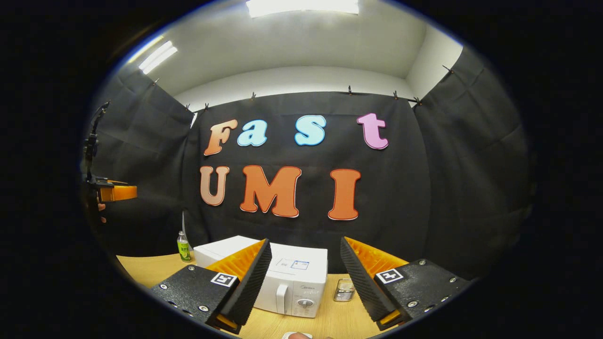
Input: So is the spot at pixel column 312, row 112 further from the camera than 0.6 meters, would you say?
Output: Yes
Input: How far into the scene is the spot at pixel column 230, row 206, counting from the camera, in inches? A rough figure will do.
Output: Its depth is about 33 inches.
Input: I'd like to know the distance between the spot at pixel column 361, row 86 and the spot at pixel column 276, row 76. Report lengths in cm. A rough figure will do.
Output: 120 centimeters
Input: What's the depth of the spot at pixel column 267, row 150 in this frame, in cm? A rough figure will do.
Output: It's about 87 centimeters away.
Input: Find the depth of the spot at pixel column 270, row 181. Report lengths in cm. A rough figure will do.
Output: 82 centimeters, roughly.
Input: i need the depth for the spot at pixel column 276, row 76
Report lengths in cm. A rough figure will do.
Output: I'd estimate 173 centimeters.
